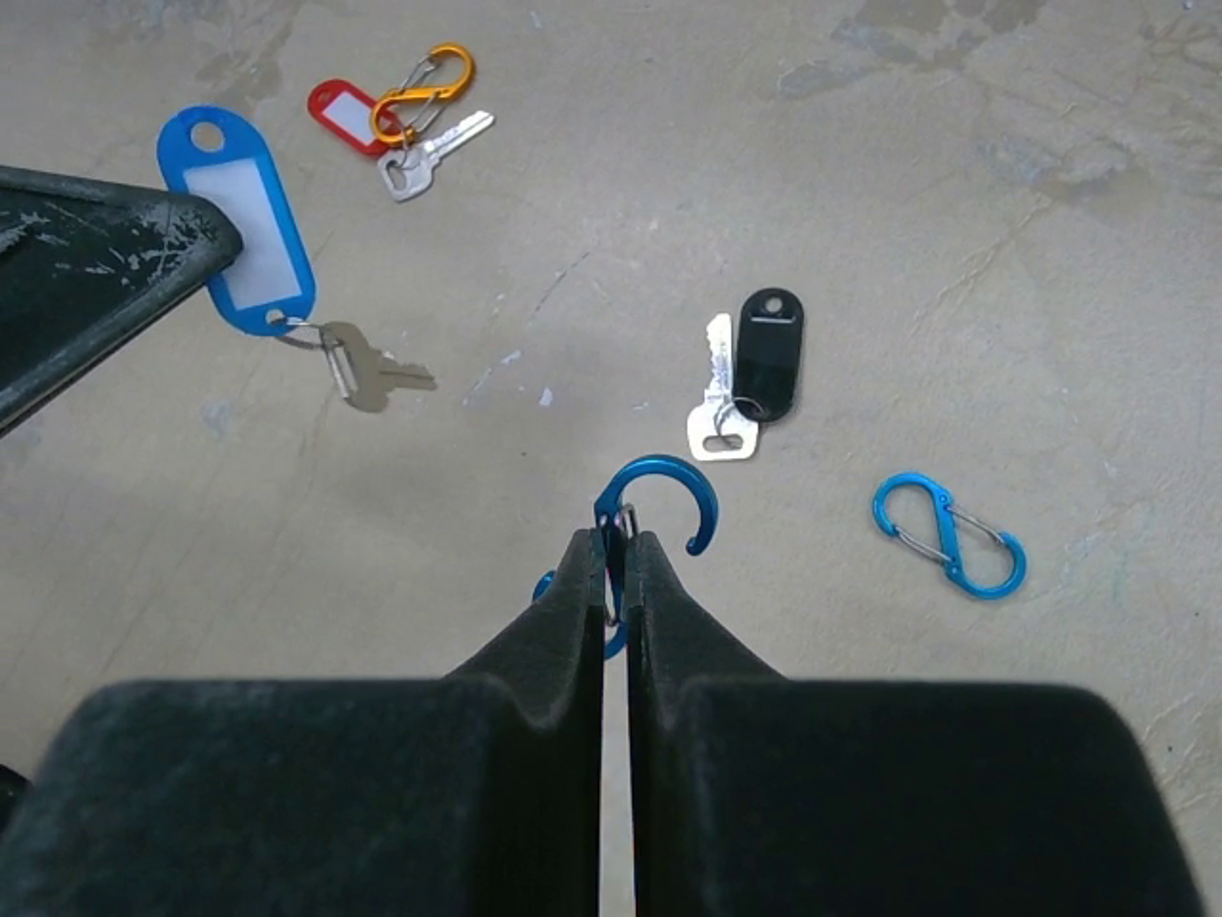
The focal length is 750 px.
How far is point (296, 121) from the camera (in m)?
0.328
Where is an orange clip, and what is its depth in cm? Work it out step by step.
Location: (413, 90)
Opposite edges: (379, 138), (467, 51)
Apparent size = √((467 − 379)² + (138 − 51)²) = 124 px
Physical size ≈ 5.1 cm
Depth = focal length × physical size ÷ apparent size = 750 × 5.1 ÷ 124 = 30.8 cm
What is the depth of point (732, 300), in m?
0.272
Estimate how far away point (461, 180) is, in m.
0.305
